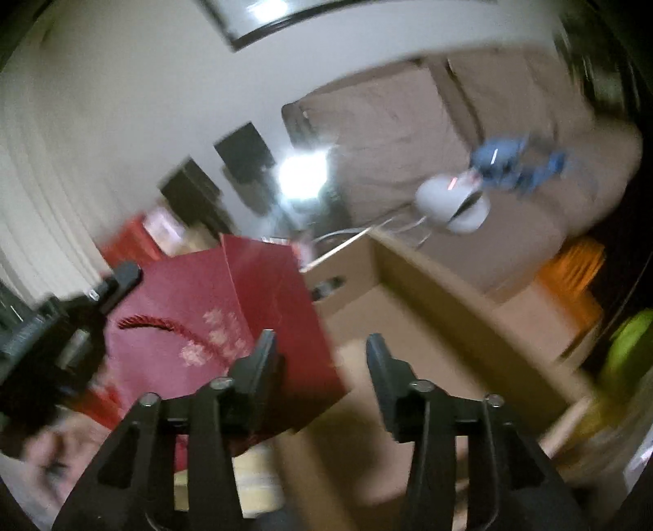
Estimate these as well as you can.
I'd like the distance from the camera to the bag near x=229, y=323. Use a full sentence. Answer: The estimated depth of the bag near x=229, y=323 from the camera is 5.8 inches.
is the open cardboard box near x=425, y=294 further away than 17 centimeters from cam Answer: yes
